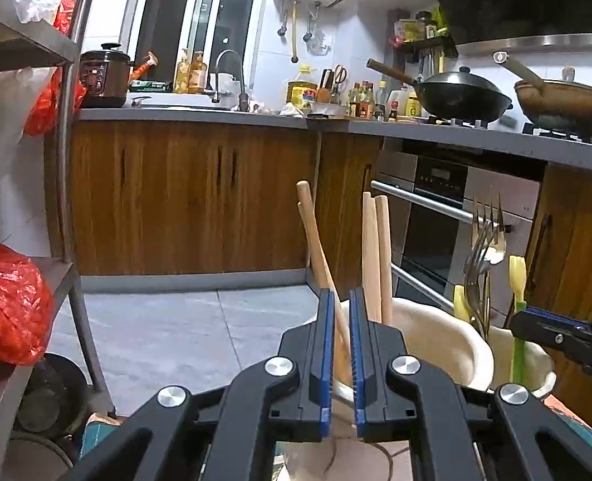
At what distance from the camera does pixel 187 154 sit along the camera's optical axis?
130.5cm

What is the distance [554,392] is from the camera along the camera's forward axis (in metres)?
0.473

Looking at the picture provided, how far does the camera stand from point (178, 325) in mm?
1252

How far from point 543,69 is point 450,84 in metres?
0.444

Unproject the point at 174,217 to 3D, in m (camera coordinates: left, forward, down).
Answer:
(0.512, 1.371, -0.087)

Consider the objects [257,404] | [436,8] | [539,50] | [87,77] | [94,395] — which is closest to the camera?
[257,404]

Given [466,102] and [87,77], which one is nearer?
[466,102]

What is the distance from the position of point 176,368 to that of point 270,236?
2.424 ft

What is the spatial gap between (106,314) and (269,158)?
95.5cm

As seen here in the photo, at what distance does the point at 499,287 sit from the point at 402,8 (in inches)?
65.47

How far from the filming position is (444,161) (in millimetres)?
767

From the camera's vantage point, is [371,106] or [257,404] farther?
[371,106]

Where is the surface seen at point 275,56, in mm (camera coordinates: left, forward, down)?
(144, 1783, -1056)

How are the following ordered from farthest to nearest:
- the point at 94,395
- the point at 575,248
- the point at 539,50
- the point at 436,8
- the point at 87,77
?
the point at 436,8 → the point at 87,77 → the point at 539,50 → the point at 94,395 → the point at 575,248

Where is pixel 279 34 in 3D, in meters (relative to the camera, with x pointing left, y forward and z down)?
(0.126, 1.740, -1.190)

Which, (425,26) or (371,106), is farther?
(371,106)

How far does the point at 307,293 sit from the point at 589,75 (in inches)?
59.16

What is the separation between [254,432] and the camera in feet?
0.200

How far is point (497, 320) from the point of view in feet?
2.072

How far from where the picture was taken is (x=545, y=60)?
889mm

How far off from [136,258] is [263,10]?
1.535 m

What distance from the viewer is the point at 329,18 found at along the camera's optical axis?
1.757m

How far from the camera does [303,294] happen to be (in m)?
1.600
